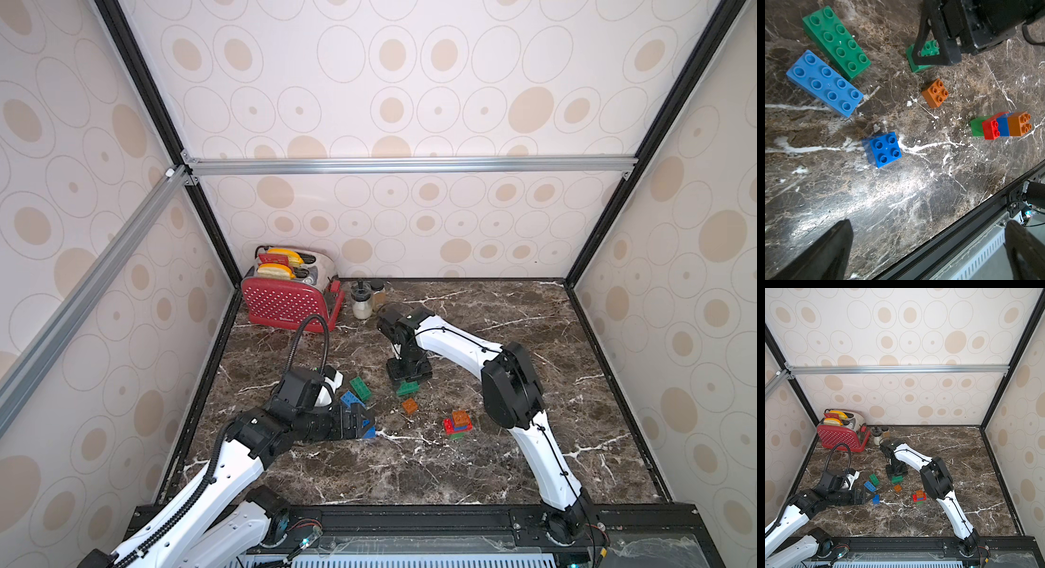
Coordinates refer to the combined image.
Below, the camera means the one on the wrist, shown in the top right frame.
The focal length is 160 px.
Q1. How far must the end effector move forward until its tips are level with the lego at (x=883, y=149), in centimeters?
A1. That'd be 9.5 cm.

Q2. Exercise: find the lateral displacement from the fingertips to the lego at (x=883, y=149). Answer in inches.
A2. From here, 2.0 in to the left.

